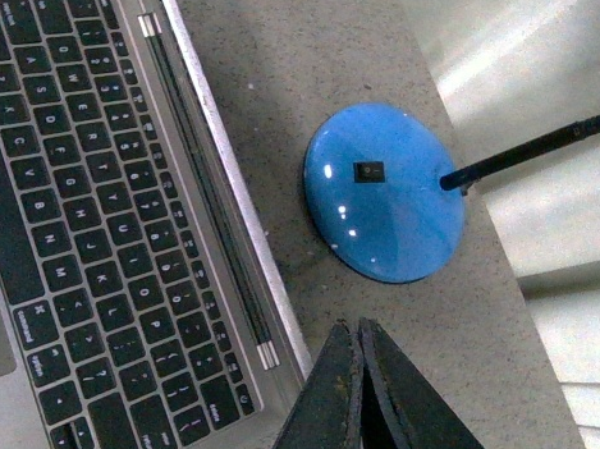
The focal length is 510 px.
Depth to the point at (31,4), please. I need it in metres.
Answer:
The depth is 0.298m.
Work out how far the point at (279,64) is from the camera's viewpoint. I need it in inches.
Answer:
That's 14.9in.
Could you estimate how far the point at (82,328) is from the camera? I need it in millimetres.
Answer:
Estimated at 262mm.
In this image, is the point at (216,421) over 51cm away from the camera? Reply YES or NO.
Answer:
NO
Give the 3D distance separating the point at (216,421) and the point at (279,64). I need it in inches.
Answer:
Best guess: 9.8in.
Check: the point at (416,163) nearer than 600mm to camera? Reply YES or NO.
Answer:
YES
